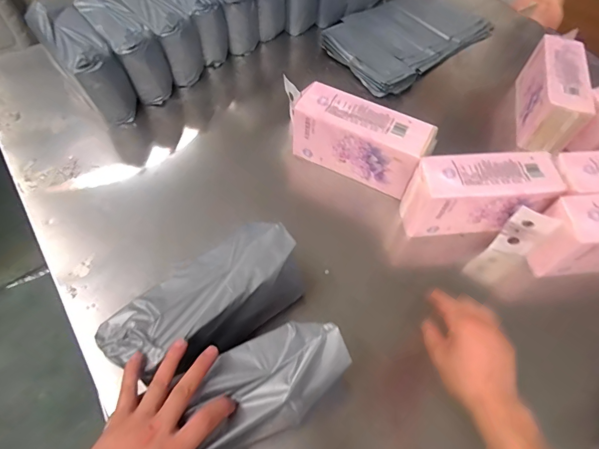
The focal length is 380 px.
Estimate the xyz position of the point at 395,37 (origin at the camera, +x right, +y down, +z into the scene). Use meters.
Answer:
(0.263, -0.511, 1.022)

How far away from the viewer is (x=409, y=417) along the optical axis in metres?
0.71

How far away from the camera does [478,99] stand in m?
1.07

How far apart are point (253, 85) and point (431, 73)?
0.49 meters

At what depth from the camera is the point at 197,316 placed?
1.592 ft

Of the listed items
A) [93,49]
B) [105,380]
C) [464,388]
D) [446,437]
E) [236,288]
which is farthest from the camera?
[93,49]

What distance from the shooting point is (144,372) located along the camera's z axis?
452 millimetres

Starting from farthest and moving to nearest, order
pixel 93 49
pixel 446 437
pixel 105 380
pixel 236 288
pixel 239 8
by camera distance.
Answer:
pixel 239 8
pixel 93 49
pixel 446 437
pixel 105 380
pixel 236 288

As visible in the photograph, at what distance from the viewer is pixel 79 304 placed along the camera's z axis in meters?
0.62

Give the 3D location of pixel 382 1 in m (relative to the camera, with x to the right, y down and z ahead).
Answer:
(0.259, -0.693, 1.158)

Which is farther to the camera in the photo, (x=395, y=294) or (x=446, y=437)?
(x=395, y=294)

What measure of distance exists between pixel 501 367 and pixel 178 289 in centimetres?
38.7

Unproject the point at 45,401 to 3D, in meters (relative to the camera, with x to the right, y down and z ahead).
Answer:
(-0.882, 0.613, 1.373)

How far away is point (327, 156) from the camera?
746 mm

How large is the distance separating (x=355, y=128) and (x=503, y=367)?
1.427ft

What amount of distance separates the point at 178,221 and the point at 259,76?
1.761ft

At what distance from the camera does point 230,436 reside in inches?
16.49

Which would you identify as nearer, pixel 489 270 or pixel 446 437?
pixel 446 437

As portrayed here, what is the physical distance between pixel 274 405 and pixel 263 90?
0.91m

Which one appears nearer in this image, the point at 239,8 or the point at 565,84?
the point at 565,84

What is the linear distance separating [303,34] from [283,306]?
809mm

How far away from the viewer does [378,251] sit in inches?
30.90

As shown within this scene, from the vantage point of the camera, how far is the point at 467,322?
44.1cm
